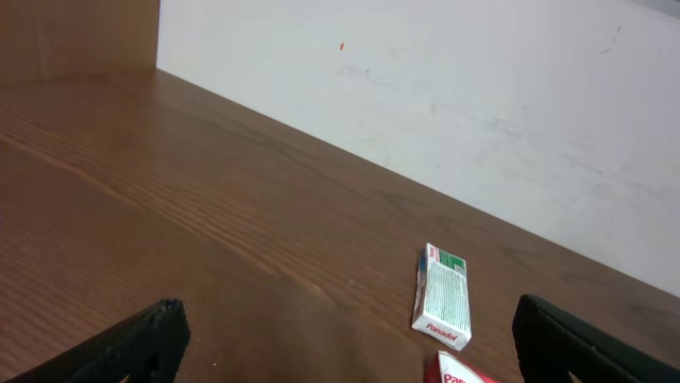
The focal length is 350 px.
Say the depth of the point at [564, 255]. (in centimeters) Format: JSON
Answer: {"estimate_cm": 57.2}
The point at [531, 319] or the point at [604, 45], farther from camera? Format: JSON
Answer: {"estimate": "point at [604, 45]"}
Depth check: which is nearer the camera, the point at [360, 254] or the point at [405, 137]? Format: JSON
Answer: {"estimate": "point at [360, 254]"}
From the camera, how far is the point at [190, 110] (centimeters)? Format: JSON
Answer: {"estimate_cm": 57.9}
what depth is the point at [92, 57] at
(in centimeters) Format: JSON
Answer: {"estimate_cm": 55.4}
